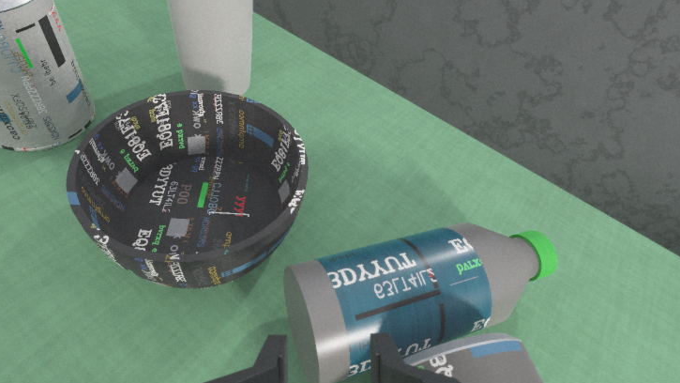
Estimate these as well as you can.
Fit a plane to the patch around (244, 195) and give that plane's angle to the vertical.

90°

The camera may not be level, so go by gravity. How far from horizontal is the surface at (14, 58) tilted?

90°

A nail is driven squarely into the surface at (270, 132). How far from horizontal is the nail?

6°

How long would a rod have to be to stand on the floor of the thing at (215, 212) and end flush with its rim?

0.053 metres

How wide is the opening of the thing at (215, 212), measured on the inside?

0.125 metres

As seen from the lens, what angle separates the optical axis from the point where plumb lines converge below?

40°

